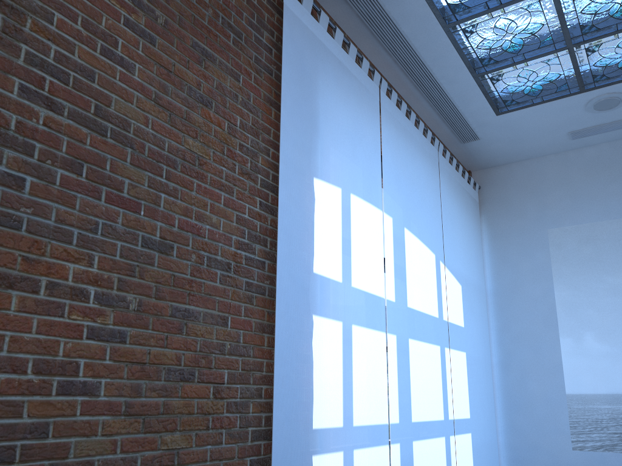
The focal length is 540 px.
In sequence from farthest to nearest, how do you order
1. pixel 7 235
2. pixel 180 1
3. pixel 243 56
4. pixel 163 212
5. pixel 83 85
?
pixel 243 56 → pixel 180 1 → pixel 163 212 → pixel 83 85 → pixel 7 235

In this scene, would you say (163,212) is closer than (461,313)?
Yes

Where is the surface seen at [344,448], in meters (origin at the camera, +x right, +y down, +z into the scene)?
(0.20, 1.14, 3.15)

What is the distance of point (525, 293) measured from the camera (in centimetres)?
606

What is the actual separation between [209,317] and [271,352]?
1.59 feet

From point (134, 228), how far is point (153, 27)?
3.12ft

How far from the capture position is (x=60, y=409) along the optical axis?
181cm

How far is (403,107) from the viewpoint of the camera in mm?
4743

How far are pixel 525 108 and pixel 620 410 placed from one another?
123 inches

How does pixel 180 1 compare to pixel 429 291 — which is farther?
pixel 429 291

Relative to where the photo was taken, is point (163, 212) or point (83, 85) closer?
point (83, 85)

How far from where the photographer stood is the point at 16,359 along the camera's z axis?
1.71 metres

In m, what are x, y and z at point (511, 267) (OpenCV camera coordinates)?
(2.31, 0.16, 6.21)

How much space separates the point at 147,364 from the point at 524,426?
16.0 feet

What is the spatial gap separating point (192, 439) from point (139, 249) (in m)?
0.83

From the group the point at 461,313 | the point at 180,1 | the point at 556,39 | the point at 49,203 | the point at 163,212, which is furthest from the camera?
the point at 461,313

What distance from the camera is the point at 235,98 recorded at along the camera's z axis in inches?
113

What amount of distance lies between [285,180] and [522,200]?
422 centimetres

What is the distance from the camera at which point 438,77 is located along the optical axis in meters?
4.79

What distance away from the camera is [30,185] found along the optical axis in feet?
5.99

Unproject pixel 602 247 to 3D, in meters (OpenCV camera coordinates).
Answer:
(3.10, -0.07, 5.73)

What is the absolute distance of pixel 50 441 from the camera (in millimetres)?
1766

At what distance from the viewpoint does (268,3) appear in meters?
3.26
